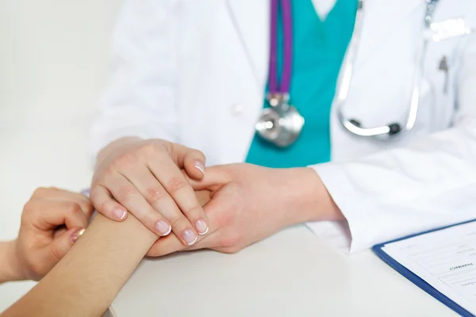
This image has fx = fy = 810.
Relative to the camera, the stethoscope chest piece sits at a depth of 83.2 centimetres.
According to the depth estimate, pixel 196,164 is 68.0 centimetres from the camera.
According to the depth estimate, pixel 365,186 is 69.8 centimetres from the camera.
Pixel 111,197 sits 68.0 centimetres from the camera.
